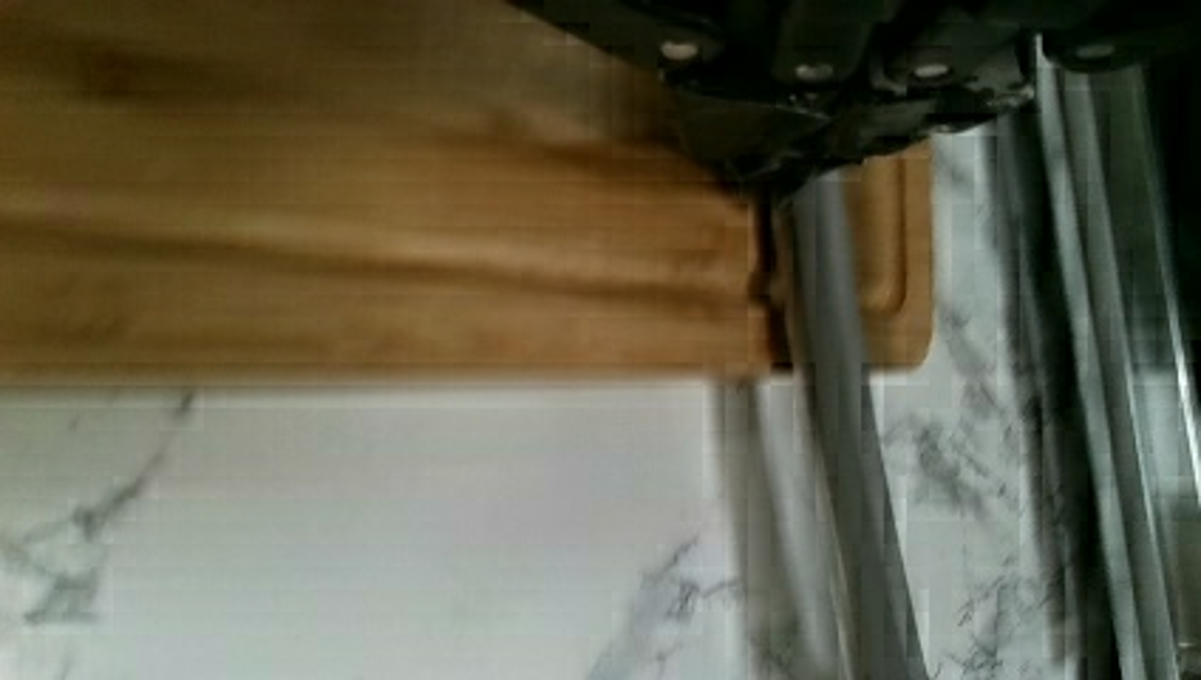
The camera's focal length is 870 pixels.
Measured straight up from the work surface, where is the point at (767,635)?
About 0.0 inches.
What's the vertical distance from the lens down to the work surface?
About 5.3 inches.
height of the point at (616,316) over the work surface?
About 0.7 inches.
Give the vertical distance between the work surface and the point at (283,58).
About 0.7 inches.
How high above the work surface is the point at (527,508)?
About 0.0 inches.
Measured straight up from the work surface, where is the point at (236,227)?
About 0.7 inches.
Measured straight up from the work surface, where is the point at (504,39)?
About 0.7 inches.
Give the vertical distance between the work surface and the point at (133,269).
About 0.7 inches.
